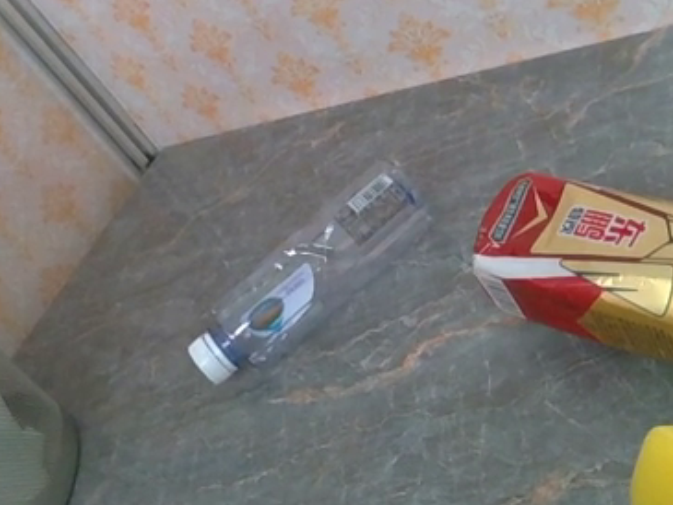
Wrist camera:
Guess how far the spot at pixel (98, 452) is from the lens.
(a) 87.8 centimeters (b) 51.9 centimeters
b
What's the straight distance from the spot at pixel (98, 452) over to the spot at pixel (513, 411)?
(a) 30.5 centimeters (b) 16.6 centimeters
a
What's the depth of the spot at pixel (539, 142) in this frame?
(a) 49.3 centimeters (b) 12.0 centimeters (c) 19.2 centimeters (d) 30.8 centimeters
a
